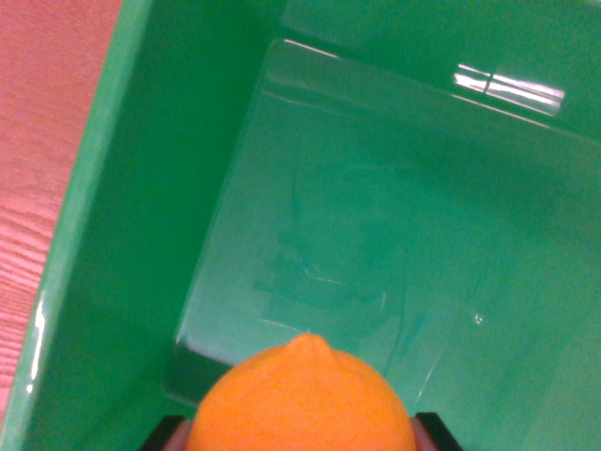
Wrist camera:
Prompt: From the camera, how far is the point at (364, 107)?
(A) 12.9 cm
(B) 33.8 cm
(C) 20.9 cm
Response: (B) 33.8 cm

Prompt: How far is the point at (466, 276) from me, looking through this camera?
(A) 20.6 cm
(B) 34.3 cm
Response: (B) 34.3 cm

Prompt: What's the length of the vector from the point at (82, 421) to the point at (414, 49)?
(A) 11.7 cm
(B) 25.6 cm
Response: (B) 25.6 cm

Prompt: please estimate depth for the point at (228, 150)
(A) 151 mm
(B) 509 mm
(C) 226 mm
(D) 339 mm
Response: (D) 339 mm

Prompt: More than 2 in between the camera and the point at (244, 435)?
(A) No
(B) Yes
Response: (B) Yes

